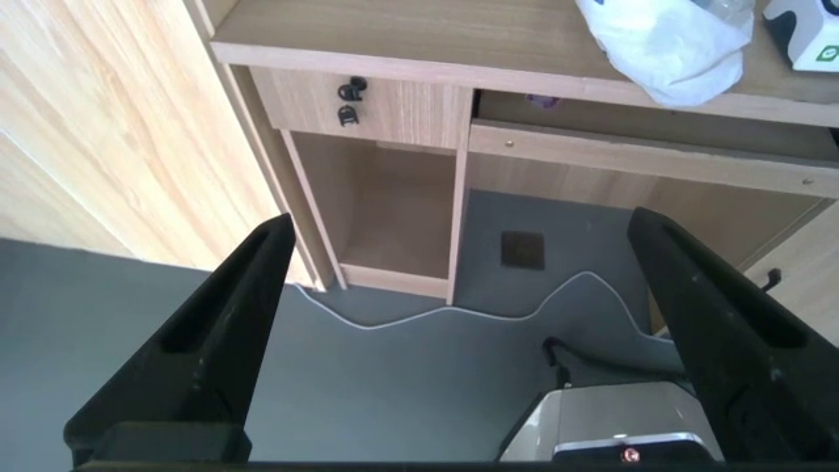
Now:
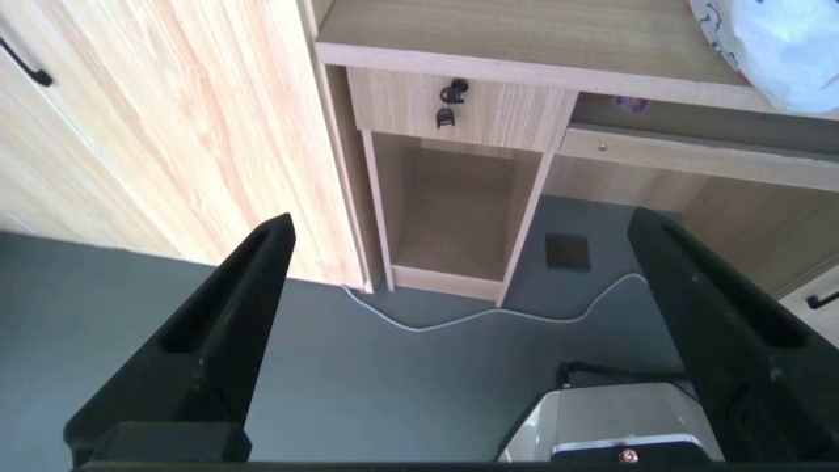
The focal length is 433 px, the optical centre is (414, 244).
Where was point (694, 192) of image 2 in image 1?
[648, 189]
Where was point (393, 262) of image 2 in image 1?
[341, 261]
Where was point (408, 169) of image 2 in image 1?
[355, 168]
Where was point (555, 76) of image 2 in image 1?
[443, 73]
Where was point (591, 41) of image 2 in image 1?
[483, 38]
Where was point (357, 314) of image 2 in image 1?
[313, 313]
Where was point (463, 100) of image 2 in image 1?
[362, 97]
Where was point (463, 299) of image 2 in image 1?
[415, 297]
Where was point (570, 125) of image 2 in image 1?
[472, 121]
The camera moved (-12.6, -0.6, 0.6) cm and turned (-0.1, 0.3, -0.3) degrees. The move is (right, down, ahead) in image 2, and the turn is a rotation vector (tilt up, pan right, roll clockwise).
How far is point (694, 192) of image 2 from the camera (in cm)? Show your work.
Same point in image 1: (648, 189)
Lens distortion: small
With the camera's turn undone = (648, 189) rotated by (0.1, -0.3, 0.3) degrees = (645, 190)
Disparity in x = 645 - 694 = -49 px
Pixels from centre = 645 - 414 = 231 px
Depth = (focal length * move right - pixels from centre * move ahead) / disparity = (433 * (-12.6) - 231 * 0.6) / (-49) = (-5455.8 - 138.6) / (-49) = -5594.4 / (-49) = 114.2 cm
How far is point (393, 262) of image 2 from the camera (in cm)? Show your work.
Same point in image 1: (341, 261)
Lens distortion: small
With the camera's turn undone = (341, 261) rotated by (0.1, -0.3, 0.3) degrees = (339, 260)
Disparity in x = 339 - 393 = -54 px
Pixels from centre = 339 - 414 = -75 px
Depth = (focal length * move right - pixels from centre * move ahead) / disparity = (433 * (-12.6) - (-75) * 0.6) / (-54) = (-5455.8 - (-45)) / (-54) = -5410.8 / (-54) = 100.2 cm
